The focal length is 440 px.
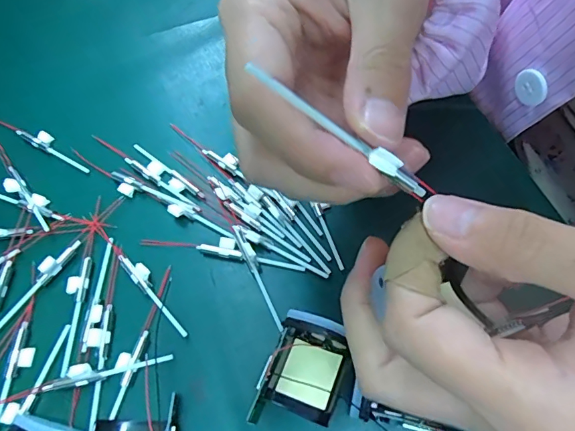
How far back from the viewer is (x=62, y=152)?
0.284 m

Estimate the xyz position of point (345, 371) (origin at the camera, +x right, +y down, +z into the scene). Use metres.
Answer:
(0.027, 0.073, 0.209)

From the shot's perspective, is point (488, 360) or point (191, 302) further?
point (191, 302)

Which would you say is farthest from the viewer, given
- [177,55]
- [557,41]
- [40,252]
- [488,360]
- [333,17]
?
[177,55]

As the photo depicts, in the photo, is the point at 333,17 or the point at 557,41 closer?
the point at 333,17

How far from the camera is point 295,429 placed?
0.669ft

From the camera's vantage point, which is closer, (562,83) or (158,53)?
(562,83)

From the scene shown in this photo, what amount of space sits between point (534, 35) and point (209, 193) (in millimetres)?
194

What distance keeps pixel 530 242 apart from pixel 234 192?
0.178 meters

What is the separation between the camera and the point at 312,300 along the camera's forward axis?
23.0cm

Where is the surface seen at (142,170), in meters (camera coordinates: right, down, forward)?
(-0.086, -0.027, 0.270)

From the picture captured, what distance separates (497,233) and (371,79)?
53 millimetres

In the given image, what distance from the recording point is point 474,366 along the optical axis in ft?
0.340

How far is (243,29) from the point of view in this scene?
128mm

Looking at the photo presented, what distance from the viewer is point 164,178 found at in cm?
26.8

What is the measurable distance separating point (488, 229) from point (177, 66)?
0.267 m

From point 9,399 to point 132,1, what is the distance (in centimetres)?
29.3

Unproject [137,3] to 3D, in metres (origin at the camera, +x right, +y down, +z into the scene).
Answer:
(-0.119, -0.169, 0.354)

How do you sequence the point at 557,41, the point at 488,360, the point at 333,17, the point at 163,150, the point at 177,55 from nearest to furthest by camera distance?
the point at 488,360
the point at 333,17
the point at 557,41
the point at 163,150
the point at 177,55

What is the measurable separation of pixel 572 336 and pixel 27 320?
242 millimetres

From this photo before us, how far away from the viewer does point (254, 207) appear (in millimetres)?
251

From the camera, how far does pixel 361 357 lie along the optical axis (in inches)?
5.65

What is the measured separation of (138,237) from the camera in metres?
0.255
